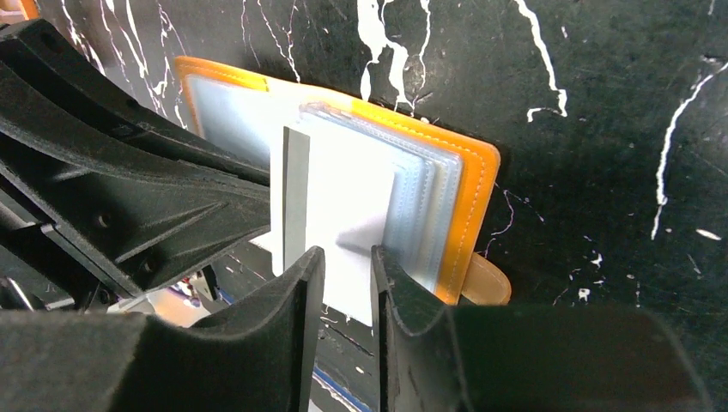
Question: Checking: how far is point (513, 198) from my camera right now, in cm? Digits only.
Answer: 11.6

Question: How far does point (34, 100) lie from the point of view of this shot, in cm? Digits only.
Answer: 11.7

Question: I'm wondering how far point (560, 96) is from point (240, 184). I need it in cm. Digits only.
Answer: 12.0

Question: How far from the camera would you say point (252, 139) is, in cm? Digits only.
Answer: 16.7

